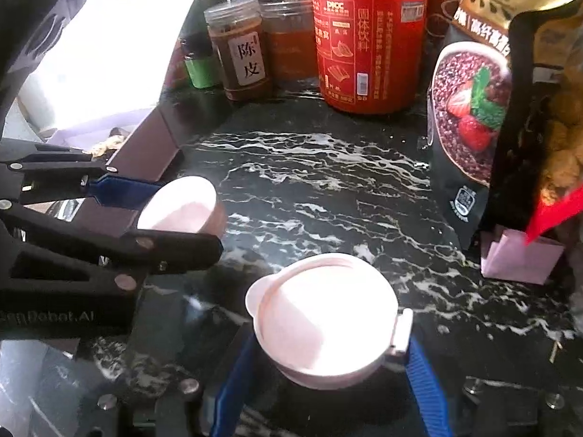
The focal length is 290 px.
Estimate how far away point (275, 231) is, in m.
0.201
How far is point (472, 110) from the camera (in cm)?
12.6
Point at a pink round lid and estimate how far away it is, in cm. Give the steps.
Position in the image: (323, 316)
Edges: (263, 347), (389, 286)
Apparent span = sqrt((389 - 263)^2 + (347 - 286)^2) = 140 px
True span ≈ 5.8 cm
Depth = focal length * true span / apparent span = 290 * 5.8 / 140 = 12.0 cm
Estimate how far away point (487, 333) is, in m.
0.155
